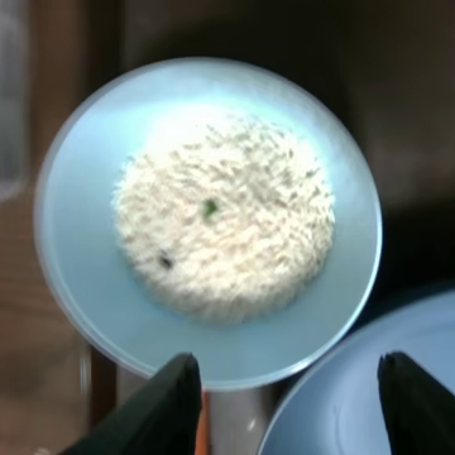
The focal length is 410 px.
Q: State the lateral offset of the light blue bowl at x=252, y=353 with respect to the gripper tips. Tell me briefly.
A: Roughly 15 millimeters to the left.
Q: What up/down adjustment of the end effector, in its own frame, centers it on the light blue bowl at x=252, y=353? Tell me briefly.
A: The gripper should go 51 millimeters down.
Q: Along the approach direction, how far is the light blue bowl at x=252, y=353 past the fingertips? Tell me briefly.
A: 61 millimeters more.
